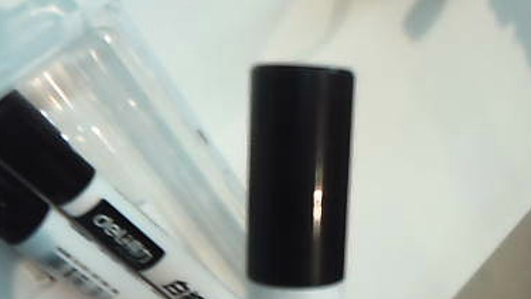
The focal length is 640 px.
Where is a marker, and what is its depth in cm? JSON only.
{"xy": [19, 135], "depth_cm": 17.0}
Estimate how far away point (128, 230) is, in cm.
19.2
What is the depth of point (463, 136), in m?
0.332
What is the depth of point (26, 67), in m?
0.185
